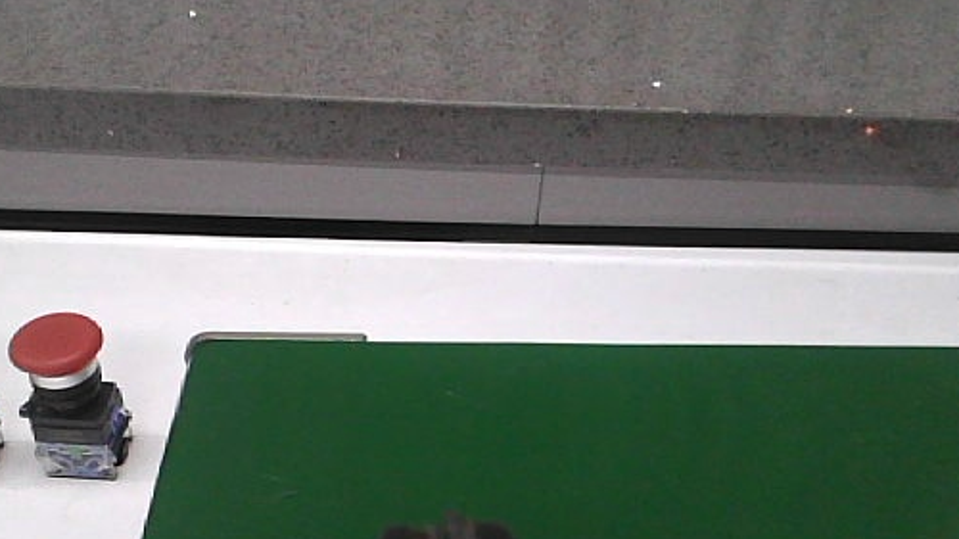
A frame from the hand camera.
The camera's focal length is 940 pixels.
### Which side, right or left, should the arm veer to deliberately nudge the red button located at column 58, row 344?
Left

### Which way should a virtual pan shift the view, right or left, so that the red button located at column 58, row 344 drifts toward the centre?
Left

